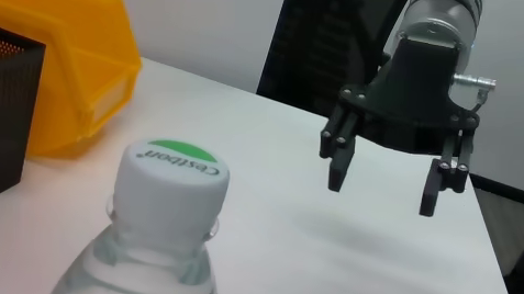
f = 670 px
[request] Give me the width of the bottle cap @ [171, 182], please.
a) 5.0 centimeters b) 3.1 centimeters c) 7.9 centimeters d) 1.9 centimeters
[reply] b
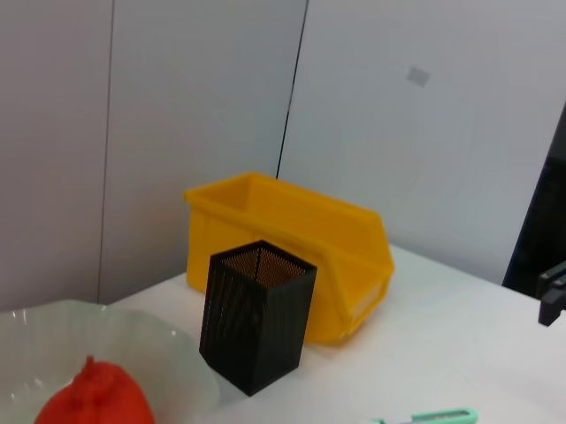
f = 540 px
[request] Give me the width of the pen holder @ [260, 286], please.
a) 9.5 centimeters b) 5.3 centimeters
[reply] a
